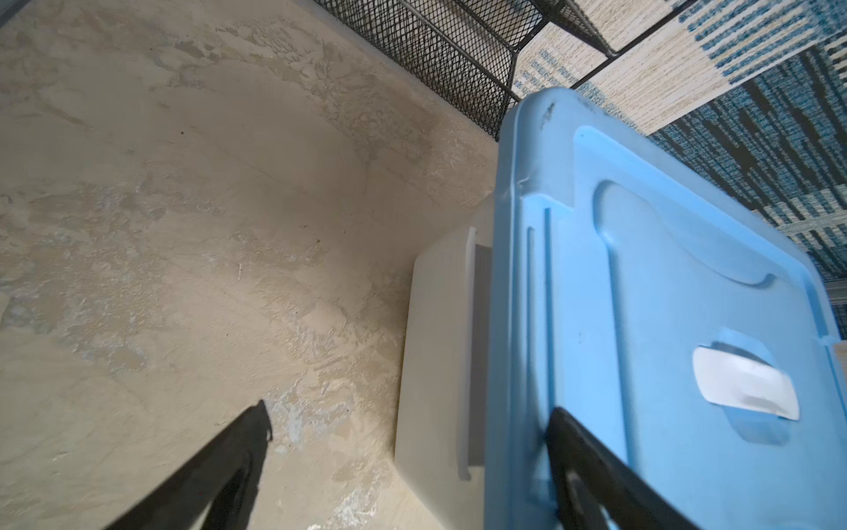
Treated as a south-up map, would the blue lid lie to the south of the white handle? Yes
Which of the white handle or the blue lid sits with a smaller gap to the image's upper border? The blue lid
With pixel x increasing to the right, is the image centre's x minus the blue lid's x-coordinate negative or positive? Negative
